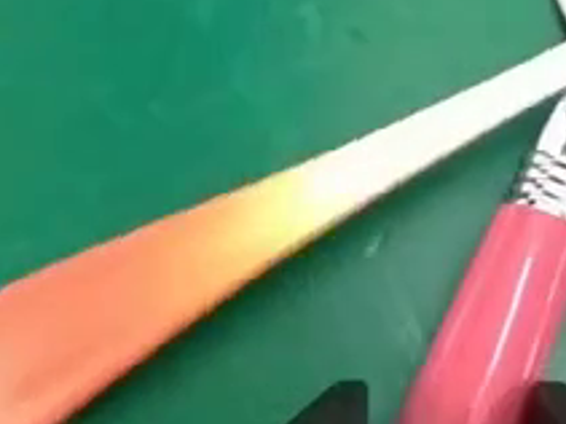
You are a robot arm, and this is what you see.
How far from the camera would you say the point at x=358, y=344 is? 0.117m from the camera.
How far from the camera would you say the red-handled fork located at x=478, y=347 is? 0.107m from the camera.
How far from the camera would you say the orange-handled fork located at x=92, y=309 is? 0.113m from the camera.
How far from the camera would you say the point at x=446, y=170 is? 0.124m from the camera.
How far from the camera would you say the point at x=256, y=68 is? 0.132m from the camera.
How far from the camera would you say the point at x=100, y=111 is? 0.132m from the camera.
